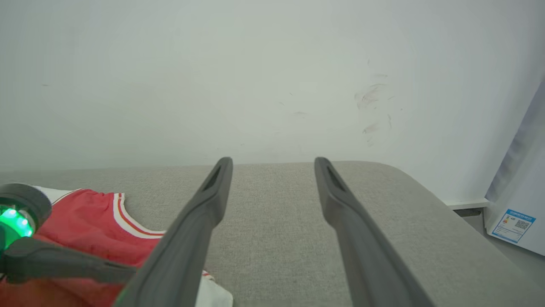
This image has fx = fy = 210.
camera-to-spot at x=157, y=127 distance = 55.0 centimetres
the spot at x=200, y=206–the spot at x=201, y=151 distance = 53.7 centimetres
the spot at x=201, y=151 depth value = 58.7 centimetres
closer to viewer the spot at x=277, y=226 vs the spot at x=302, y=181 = The spot at x=277, y=226
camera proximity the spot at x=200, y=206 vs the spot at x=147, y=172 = The spot at x=200, y=206
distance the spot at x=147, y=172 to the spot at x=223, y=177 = 40.3 centimetres
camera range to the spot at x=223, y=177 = 9.3 centimetres
